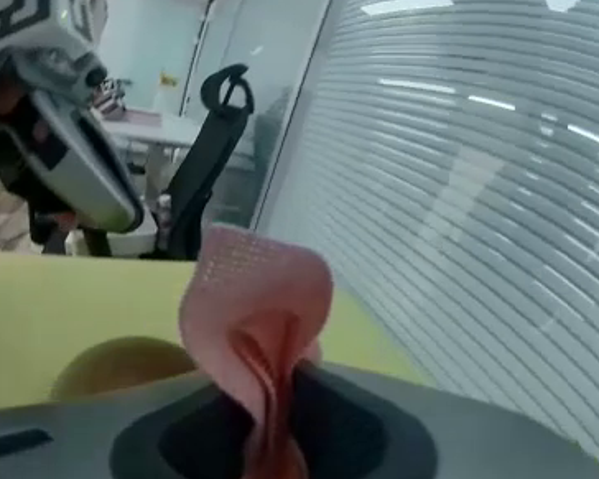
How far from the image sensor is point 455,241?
1.083ft

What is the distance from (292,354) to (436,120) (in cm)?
40.9

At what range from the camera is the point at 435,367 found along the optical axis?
328 millimetres

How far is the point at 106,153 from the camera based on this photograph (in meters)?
0.15

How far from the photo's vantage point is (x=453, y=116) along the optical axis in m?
0.33

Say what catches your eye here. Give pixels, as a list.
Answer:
- bowl (119,366)
- pink cloth (254,306)

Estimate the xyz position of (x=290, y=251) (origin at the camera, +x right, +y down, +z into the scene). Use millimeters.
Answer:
(-3, 4, 90)

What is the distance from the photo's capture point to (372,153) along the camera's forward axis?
0.46 meters

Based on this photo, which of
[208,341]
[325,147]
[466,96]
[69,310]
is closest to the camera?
[208,341]

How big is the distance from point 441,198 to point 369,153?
0.564 feet

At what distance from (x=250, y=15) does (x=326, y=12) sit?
0.78 meters

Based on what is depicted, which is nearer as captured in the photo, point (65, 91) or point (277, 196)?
point (65, 91)

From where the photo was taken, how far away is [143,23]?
6.951 ft

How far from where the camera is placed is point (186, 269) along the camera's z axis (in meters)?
0.35

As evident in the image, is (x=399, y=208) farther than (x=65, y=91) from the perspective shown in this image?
Yes

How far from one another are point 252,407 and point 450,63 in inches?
19.37

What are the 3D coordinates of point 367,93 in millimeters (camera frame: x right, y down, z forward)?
(143, -297, 457)

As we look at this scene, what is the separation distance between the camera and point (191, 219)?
78.1 cm
